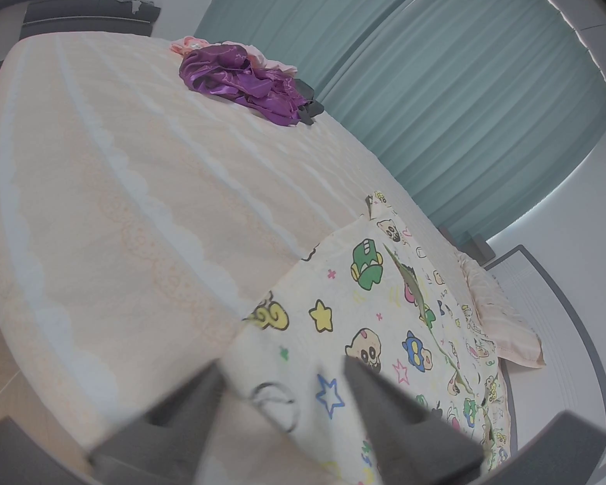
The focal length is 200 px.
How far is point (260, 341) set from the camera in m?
0.097

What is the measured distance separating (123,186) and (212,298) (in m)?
0.091

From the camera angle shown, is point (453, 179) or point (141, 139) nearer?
point (141, 139)

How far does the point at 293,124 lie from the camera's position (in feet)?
1.365

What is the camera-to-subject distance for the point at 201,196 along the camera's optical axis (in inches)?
5.18

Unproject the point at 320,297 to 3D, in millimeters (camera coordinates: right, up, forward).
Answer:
(12, -39, 140)

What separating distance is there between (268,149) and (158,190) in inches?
6.87

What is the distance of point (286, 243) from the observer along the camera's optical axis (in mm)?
160

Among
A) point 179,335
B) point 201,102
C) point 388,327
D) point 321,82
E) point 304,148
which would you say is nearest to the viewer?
point 179,335

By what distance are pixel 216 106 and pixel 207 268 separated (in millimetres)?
271

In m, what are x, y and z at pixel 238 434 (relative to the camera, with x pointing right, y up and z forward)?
(-0.028, -0.086, 0.064)

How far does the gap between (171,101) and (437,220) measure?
5.949ft

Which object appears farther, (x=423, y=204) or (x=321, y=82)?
(x=423, y=204)

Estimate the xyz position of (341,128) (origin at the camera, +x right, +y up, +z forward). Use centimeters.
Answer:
(21.9, 62.7, 102.8)

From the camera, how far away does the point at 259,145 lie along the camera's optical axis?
0.245m

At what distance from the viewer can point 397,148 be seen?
1.350 metres

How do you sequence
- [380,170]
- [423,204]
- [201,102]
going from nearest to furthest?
[201,102] → [380,170] → [423,204]

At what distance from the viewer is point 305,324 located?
11.9cm

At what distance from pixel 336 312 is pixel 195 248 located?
10.5 cm

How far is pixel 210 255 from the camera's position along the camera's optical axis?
0.359 feet

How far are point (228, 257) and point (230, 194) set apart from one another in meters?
0.062

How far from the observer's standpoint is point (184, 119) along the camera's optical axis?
181 millimetres

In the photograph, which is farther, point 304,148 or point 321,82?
point 321,82
